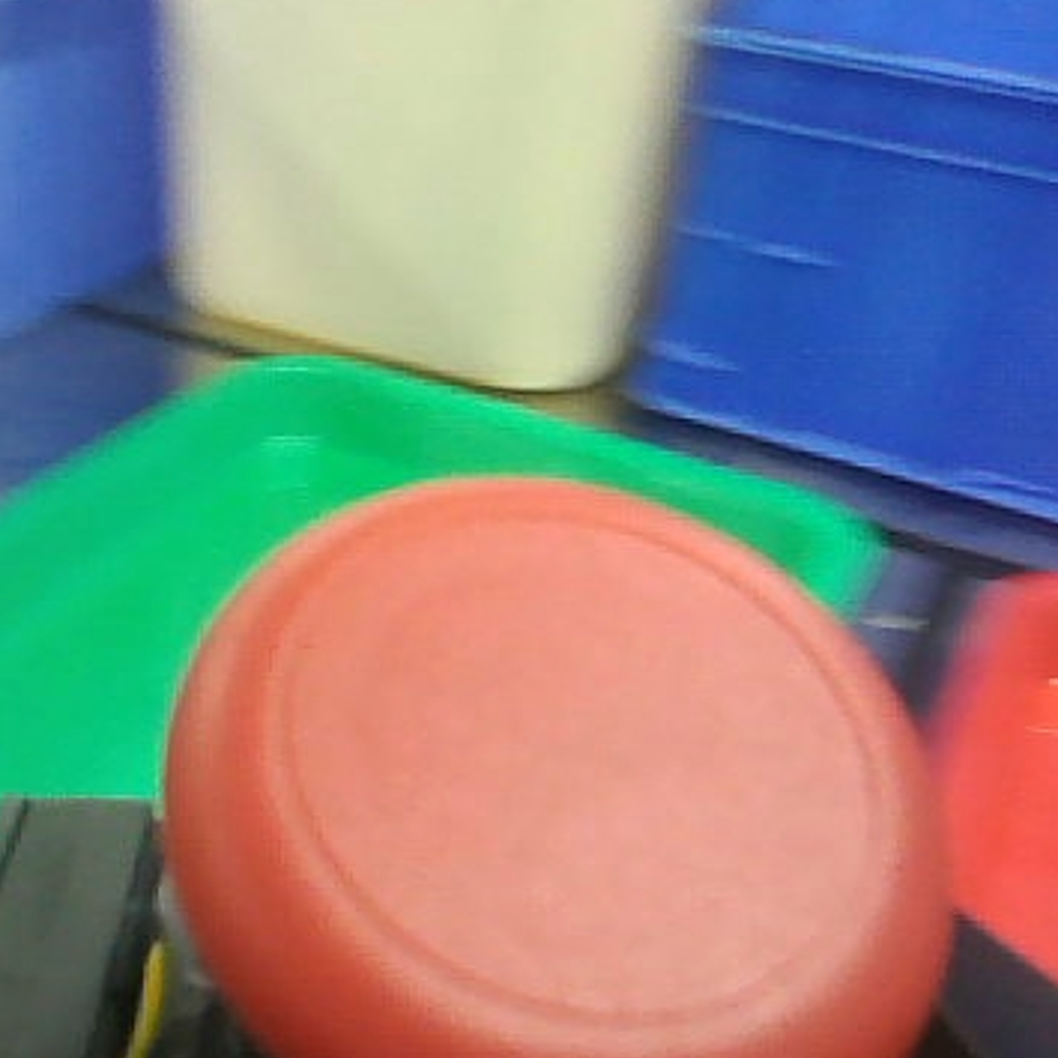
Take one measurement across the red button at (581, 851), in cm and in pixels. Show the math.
Physical size ~ 4.4 cm
Opposite edges: (199, 660), (921, 1021)
Apparent size = sqrt((921 - 199)**2 + (1021 - 660)**2) = 807 px
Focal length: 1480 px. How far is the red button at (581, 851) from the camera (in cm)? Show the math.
Depth = focal length * physical size / apparent size = 1480 * 4.4 / 807 = 8.1 cm
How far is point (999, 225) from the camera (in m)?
0.53
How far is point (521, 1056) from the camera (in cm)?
7.2
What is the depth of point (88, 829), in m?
0.10
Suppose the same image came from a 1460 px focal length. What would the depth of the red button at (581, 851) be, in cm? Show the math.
Depth = focal length * physical size / apparent size = 1460 * 4.4 / 807 = 8.0 cm
